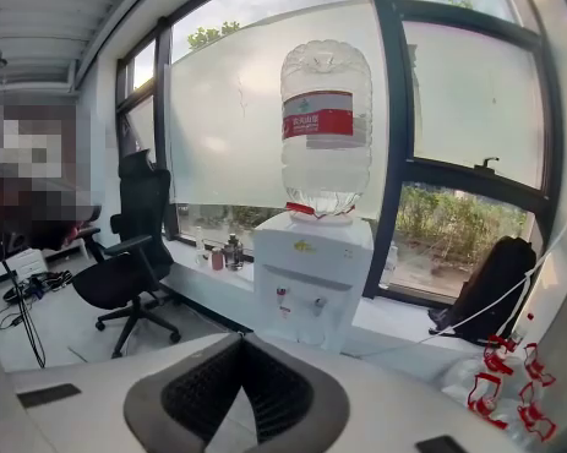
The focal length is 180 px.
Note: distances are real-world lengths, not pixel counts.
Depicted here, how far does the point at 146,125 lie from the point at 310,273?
7.170 feet

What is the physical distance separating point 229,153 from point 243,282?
86.6cm

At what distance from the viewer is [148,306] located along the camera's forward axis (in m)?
1.028

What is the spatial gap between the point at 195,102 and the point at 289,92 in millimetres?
1211

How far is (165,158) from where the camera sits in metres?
1.407

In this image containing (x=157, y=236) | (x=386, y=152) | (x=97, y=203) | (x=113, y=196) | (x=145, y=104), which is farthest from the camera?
(x=113, y=196)

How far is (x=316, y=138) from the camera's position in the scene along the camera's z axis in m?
0.418

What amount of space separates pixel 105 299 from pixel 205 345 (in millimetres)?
980

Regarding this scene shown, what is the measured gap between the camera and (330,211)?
503 millimetres

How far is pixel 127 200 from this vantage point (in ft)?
3.307

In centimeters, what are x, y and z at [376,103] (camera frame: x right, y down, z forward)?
(46.4, -59.0, 79.4)

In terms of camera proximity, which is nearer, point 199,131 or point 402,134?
point 402,134

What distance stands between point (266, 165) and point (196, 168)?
62.4cm

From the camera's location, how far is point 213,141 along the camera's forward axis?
1228mm

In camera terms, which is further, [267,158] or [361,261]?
[267,158]

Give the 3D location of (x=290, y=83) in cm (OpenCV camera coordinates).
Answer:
(3.2, -36.8, 42.4)

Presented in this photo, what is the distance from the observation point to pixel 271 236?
48.0cm

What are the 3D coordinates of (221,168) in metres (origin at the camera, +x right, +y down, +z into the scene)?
(-0.438, -0.428, 1.258)

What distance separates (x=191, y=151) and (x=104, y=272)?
3.610 feet

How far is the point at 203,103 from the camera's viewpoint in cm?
117.8

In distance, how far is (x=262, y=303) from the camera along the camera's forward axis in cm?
56.0

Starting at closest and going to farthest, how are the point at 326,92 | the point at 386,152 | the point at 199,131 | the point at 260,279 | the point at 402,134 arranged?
the point at 326,92 < the point at 260,279 < the point at 402,134 < the point at 386,152 < the point at 199,131

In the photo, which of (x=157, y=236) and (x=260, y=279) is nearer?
(x=260, y=279)
